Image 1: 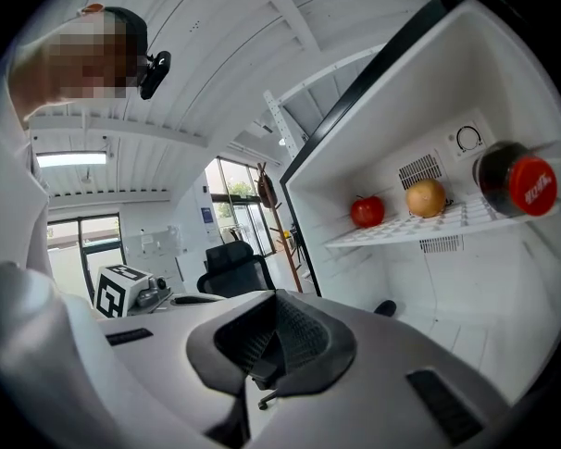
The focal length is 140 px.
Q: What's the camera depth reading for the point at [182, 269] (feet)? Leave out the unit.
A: 7.9
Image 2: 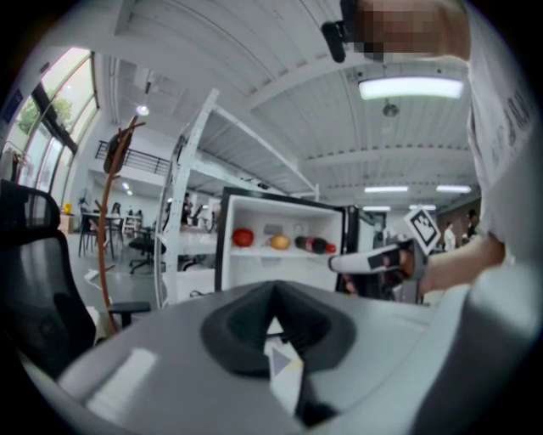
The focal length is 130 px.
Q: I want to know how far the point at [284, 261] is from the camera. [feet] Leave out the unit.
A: 1.9
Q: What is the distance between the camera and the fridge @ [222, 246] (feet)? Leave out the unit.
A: 1.0
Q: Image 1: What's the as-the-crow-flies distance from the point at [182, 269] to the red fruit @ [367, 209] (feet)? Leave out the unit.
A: 10.4
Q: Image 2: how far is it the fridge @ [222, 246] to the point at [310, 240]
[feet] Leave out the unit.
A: 1.0
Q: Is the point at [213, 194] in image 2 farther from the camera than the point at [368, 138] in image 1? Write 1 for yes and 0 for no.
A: 1
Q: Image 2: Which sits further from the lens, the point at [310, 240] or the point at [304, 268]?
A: point at [304, 268]
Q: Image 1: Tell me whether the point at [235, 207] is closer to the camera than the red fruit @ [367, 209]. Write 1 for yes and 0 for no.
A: 0
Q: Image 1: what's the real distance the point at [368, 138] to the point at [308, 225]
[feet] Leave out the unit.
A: 0.7
